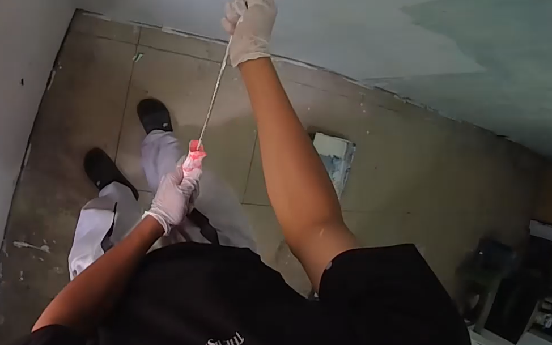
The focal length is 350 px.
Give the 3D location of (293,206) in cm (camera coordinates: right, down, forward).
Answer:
(2.4, 4.6, 46.7)

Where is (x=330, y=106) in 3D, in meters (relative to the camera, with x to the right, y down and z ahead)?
(0.287, -0.327, 1.772)

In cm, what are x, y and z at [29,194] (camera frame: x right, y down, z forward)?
(-99.3, 12.6, 117.5)

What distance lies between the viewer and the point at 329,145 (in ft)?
5.866

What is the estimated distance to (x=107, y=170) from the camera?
1263 mm

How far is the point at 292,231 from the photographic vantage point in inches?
18.46

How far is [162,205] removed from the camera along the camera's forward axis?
21.86 inches

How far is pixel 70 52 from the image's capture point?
3.744ft

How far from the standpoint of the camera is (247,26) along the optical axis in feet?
1.491

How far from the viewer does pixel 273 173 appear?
485mm

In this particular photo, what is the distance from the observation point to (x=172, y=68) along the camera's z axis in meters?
1.384

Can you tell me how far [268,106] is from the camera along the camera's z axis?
0.479m

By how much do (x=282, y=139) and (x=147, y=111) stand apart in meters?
1.037
